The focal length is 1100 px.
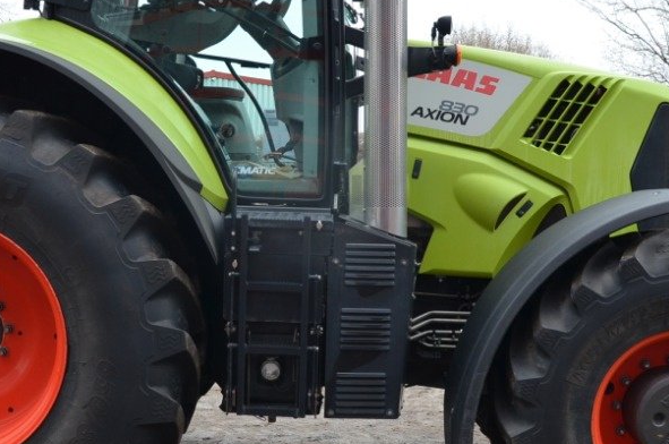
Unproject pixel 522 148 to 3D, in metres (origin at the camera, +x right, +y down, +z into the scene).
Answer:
(0.69, -0.27, 4.11)

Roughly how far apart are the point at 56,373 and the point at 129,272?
39 cm

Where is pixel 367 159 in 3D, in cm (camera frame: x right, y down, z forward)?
(10, -20, 344)

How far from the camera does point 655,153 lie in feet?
13.5

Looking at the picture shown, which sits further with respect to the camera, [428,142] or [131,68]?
[428,142]

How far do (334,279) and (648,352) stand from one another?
39.3 inches

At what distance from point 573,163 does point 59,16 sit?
1.90 meters

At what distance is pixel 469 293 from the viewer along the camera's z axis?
4.19 meters

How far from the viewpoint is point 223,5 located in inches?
143

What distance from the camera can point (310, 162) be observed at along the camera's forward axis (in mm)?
3642

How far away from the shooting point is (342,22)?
3664 millimetres

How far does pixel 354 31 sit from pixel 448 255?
3.01ft

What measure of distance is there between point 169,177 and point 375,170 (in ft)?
2.12

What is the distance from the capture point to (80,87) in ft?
10.6

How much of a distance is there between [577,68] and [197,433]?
2.60 m

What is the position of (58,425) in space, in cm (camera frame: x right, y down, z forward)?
(-80, 59, 318)

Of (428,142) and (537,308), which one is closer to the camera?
(537,308)

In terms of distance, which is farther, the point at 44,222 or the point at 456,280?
the point at 456,280

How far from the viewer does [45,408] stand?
321cm

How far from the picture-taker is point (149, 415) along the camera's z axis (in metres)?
3.15

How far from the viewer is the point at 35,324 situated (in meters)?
3.34
